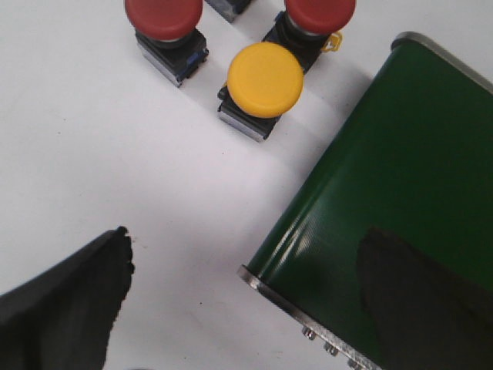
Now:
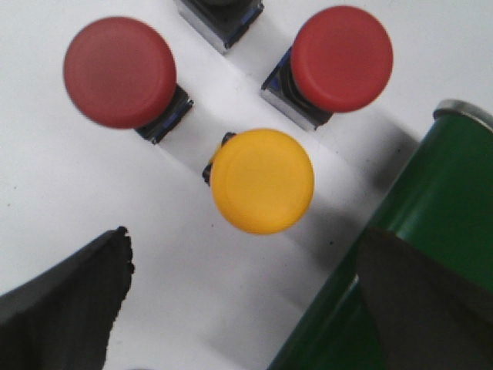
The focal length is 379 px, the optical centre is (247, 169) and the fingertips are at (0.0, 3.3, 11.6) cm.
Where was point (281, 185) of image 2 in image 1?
[278, 80]
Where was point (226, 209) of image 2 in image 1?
[238, 95]
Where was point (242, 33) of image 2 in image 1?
[246, 4]
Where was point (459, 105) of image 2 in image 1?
[409, 35]
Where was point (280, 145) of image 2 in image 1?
[278, 52]
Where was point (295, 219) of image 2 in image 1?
[288, 104]
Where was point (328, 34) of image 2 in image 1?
out of view
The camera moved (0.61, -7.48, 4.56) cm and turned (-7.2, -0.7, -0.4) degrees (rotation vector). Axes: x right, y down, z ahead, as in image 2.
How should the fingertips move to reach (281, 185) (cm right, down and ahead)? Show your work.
Same point in image 1: (278, 80)
Lens distortion: small
With the camera's turn undone = (278, 80) rotated by (7.2, 0.7, 0.4) degrees = (285, 28)
Shift in y = 28 - 185 = -157 px
Pixels from centre = 28 - 169 = -141 px
Depth = (focal length · move down - pixels from centre · move ahead) / shift = (379 · (-7.48) - (-141) · 4.56) / (-157) = (-2834.92 - (-642.96)) / (-157) = -2191.96 / (-157) = 14.0 cm
Right of the camera = (x - centre x) · depth / focal length = (281 - 247) · 14.0 / 379 = 1.3 cm
Down from the camera = (y - centre y) · depth / focal length = (185 - 169) · 14.0 / 379 = 0.6 cm
Offset = (right, down, depth) - fingertips = (1.3, 0.6, 14.0) - (0.0, 3.3, 11.6) = (1.3, -2.7, 2.4) cm
Would closing now pinch that exact spot? no
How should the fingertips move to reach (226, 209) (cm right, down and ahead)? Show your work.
Same point in image 1: (238, 95)
Lens distortion: small
With the camera's turn undone = (238, 95) rotated by (7.2, 0.7, 0.4) degrees = (243, 44)
Shift in y = 44 - 209 = -165 px
Pixels from centre = 44 - 169 = -125 px
Depth = (focal length · move down - pixels from centre · move ahead) / shift = (379 · (-7.48) - (-125) · 4.56) / (-165) = (-2834.92 - (-570)) / (-165) = -2264.92 / (-165) = 13.7 cm
Right of the camera = (x - centre x) · depth / focal length = (226 - 247) · 13.7 / 379 = -0.8 cm
Down from the camera = (y - centre y) · depth / focal length = (209 - 169) · 13.7 / 379 = 1.4 cm
Offset = (right, down, depth) - fingertips = (-0.8, 1.4, 13.7) - (0.0, 3.3, 11.6) = (-0.8, -1.9, 2.1) cm
Would closing now pinch that exact spot? no
